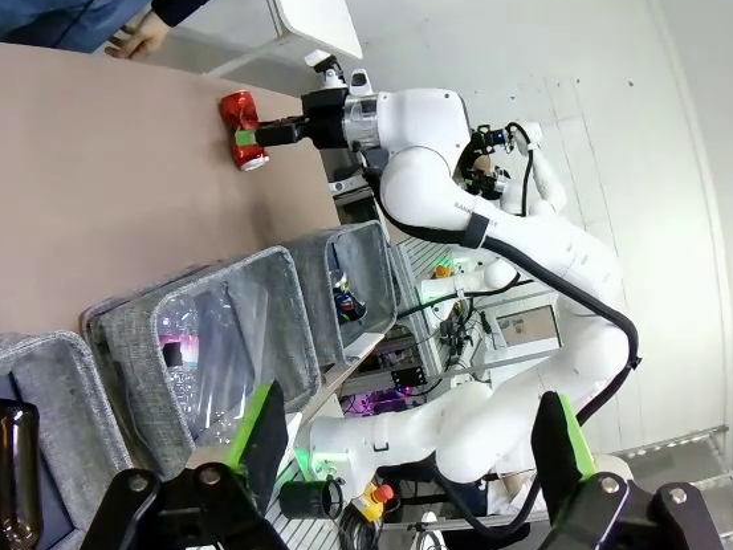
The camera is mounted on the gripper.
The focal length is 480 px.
Prompt: Is the spot at pixel (656, 294) more than 5 m from where the picture was taken?
Response: No

Prompt: camera to the spot at pixel (298, 208) longer than camera to the spot at pixel (382, 19)?
Response: No

Prompt: How far are the spot at pixel (443, 129) and the spot at pixel (382, 330) from each other?
Response: 0.456 m

Prompt: Estimate how far the spot at pixel (359, 534) lies from the spot at pixel (382, 19) in the physical scene.
Response: 3.487 m

Prompt: Is the spot at pixel (359, 534) at a shallower depth than the spot at pixel (443, 129)?
Response: No

